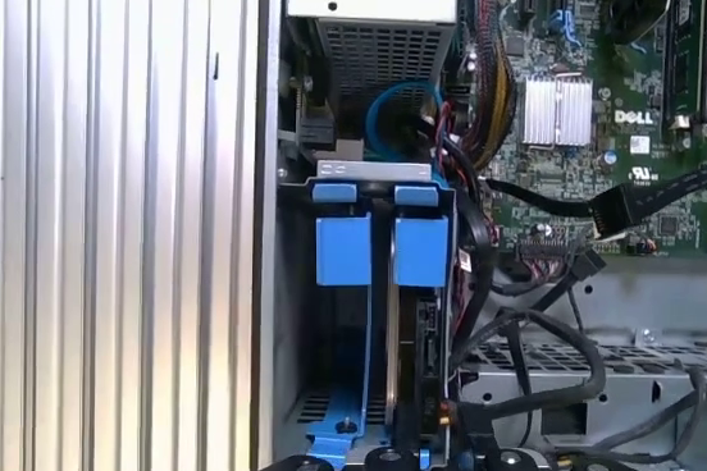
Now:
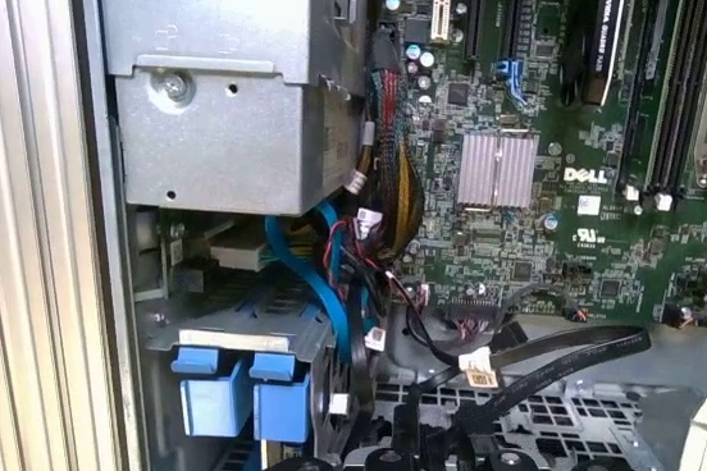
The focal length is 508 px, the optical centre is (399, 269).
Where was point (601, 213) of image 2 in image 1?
[651, 151]
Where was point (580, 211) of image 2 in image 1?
[633, 151]
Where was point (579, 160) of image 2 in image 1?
[627, 104]
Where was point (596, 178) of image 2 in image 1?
[643, 119]
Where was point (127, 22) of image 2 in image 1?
out of view
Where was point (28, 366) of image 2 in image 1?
[56, 354]
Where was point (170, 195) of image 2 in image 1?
[332, 6]
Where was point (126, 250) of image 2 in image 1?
[278, 67]
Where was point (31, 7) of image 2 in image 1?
out of view
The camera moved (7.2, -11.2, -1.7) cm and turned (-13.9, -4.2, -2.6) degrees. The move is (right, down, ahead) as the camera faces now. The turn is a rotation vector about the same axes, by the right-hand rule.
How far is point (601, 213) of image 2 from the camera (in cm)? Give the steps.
Match in image 1: (651, 151)
Lens distortion: small
Without the rotation = (651, 151) rotated by (13.9, 4.2, 2.6) degrees = (735, 16)
Parallax in y = 16 − 213 = -197 px
Pixels from centre = 16 − 269 = -253 px
Depth = (focal length × move down − pixels from centre × move ahead) / parallax = (508 × (-11.2) − (-253) × (-1.7)) / (-197) = (-5689.6 − 430.1) / (-197) = -6119.7 / (-197) = 31.1 cm
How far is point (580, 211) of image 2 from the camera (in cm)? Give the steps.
Match in image 1: (633, 151)
Lens distortion: small
Without the rotation = (633, 151) rotated by (13.9, 4.2, 2.6) degrees = (713, 16)
Parallax in y = 16 − 211 = -195 px
Pixels from centre = 16 − 269 = -253 px
Depth = (focal length × move down − pixels from centre × move ahead) / parallax = (508 × (-11.2) − (-253) × (-1.7)) / (-195) = (-5689.6 − 430.1) / (-195) = -6119.7 / (-195) = 31.4 cm
